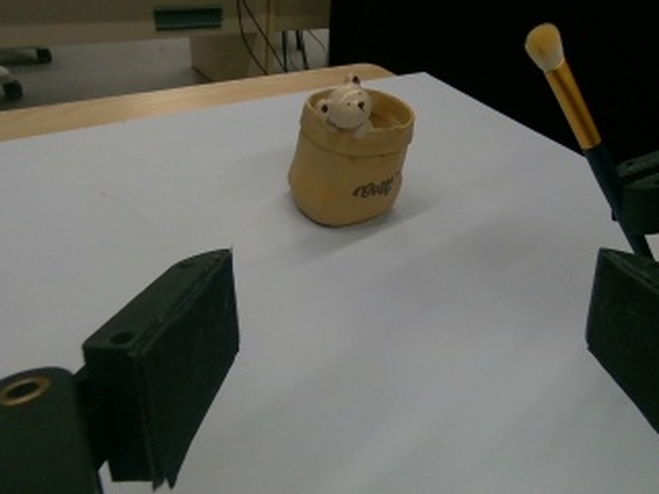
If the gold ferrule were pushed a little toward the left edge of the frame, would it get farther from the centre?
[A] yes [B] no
[B]
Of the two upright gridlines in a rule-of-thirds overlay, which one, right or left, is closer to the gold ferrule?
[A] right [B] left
[A]
